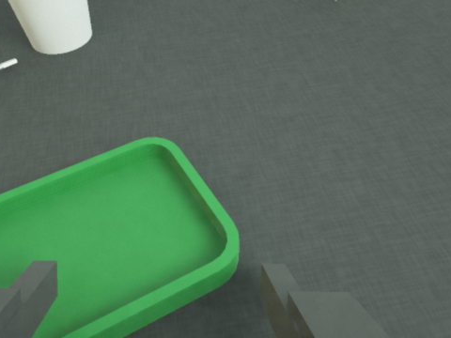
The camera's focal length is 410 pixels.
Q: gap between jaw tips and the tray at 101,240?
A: 3.9 cm.
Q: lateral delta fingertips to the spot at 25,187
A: 6.6 cm to the left.
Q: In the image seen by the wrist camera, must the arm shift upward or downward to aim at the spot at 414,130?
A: Up.
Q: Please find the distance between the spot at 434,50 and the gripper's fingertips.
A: 23.9 cm.
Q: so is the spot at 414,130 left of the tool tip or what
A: No.
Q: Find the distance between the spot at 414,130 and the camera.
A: 22.4 cm.
